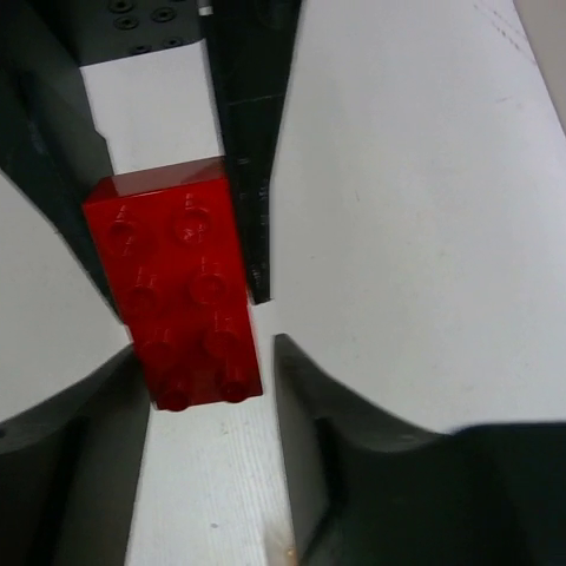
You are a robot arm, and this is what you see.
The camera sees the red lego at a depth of 0.11 m.
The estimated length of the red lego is 0.06 m.
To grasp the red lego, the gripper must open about 0.03 m.
